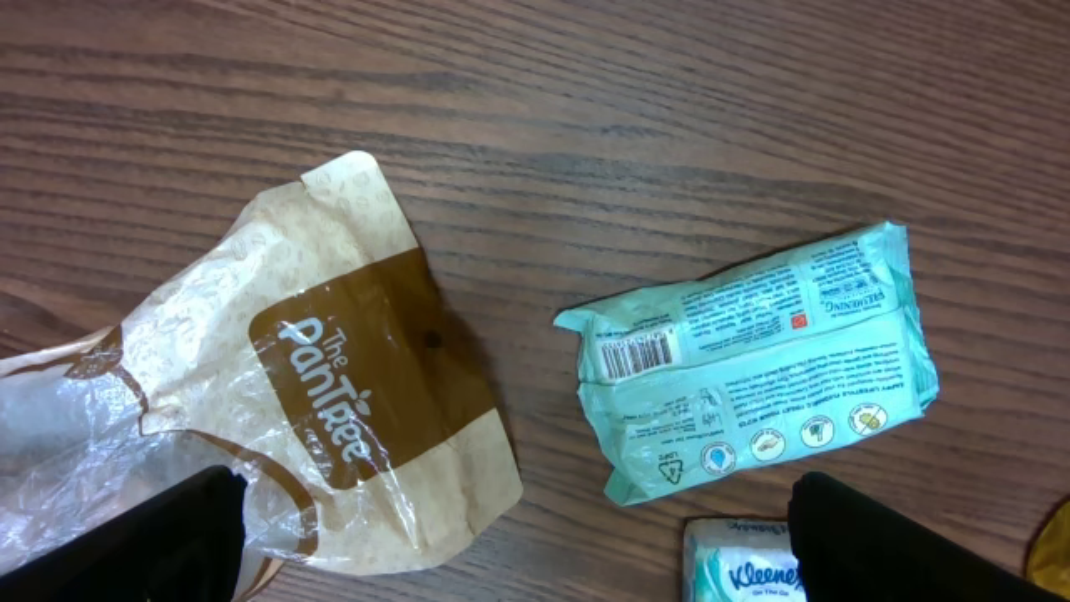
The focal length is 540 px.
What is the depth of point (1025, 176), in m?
0.209
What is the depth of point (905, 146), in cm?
20.7
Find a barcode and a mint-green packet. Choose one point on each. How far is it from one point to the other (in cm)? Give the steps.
Barcode: at (637, 353), depth ≈ 19.3 cm
Mint-green packet: at (756, 365), depth ≈ 19.3 cm
Gap in the image plane ≈ 4.3 cm
Depth gap = 19.3 − 19.3 = 0.0 cm
Distance = √(gap in the image plane² + depth gap²) = √(4.3² + 0.0²) = 4.3 cm
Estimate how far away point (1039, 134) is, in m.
0.208
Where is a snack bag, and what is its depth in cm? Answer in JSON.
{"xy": [288, 370], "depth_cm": 18.0}
